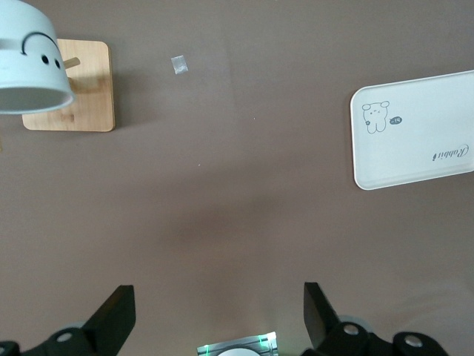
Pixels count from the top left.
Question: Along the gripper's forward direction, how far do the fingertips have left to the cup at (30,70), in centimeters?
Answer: 11.4 centimeters

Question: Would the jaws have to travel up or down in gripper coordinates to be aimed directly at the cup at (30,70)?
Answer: up

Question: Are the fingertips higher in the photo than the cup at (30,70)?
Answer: no

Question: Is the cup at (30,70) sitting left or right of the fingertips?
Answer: left

